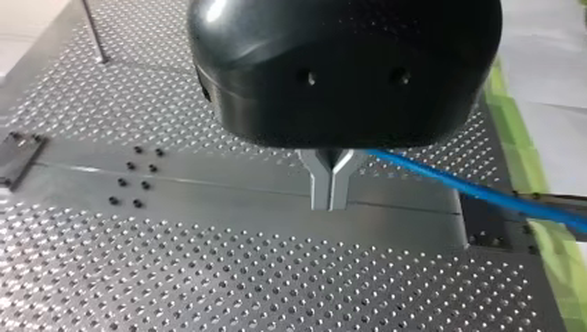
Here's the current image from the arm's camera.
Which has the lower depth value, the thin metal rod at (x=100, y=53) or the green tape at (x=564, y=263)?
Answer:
green tape
